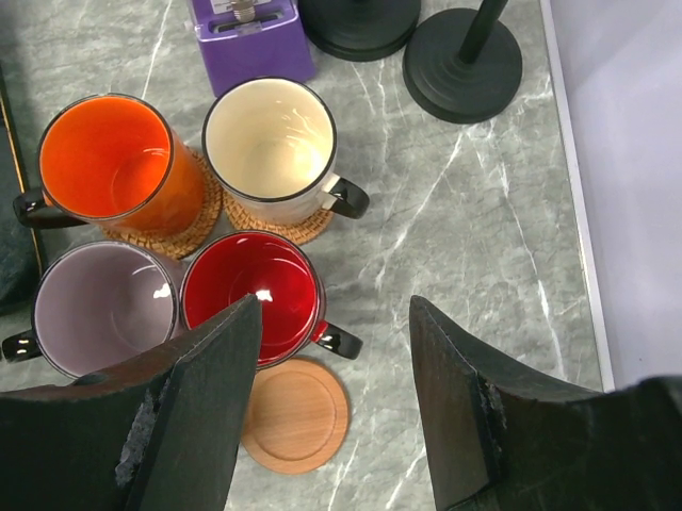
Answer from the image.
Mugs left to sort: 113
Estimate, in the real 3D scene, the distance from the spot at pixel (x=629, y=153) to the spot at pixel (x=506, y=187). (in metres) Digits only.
0.105
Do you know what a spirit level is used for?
A spirit level is used to check whether a surface is perfectly horizontal or vertical.
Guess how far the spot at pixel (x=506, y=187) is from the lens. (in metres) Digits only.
0.375
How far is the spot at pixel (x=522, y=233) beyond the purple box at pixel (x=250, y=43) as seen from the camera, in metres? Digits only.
0.050
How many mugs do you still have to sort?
113 mugs.
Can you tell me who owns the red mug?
No, I can't tell who owns it.
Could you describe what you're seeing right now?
My gripper is over a grey marble-patterned surface with orange, cream, pale purple and red mugs, round coasters, a purple object and two round black bases.
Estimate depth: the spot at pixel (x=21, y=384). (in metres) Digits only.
0.338
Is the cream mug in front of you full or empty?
The cream mug looks empty.
